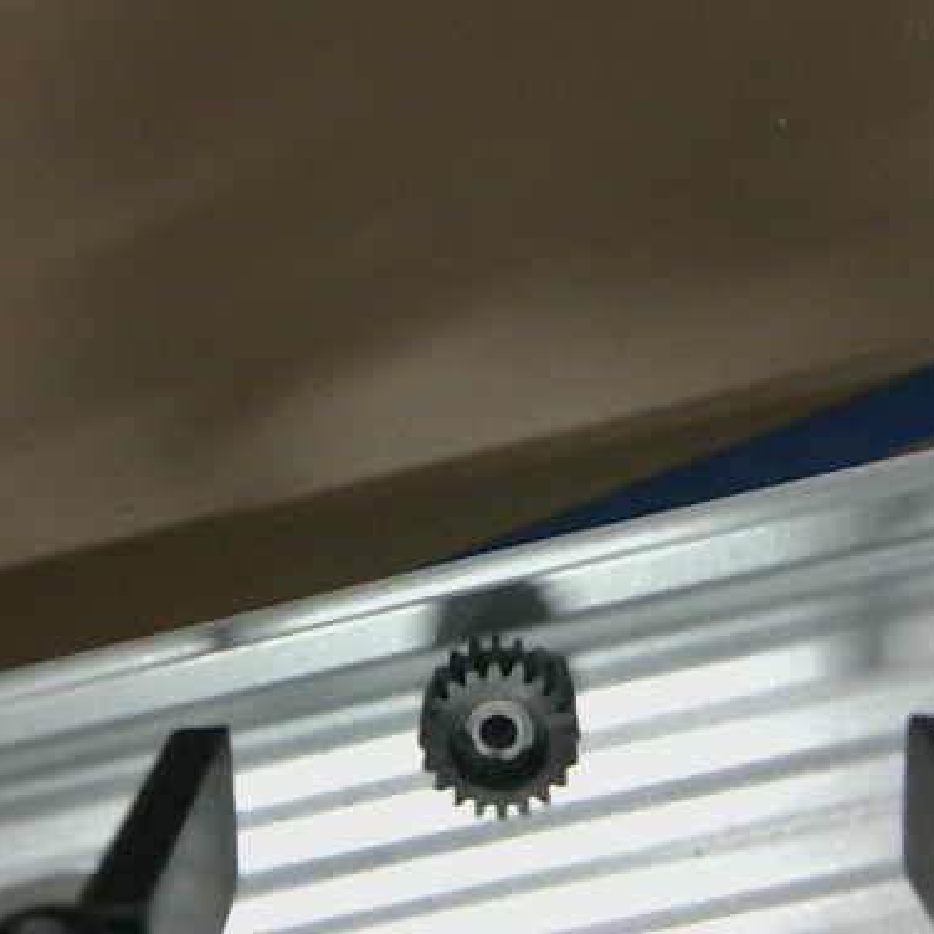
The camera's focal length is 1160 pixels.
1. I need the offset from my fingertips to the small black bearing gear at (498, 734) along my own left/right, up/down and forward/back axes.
9 mm to the left / 6 mm up / 6 mm back
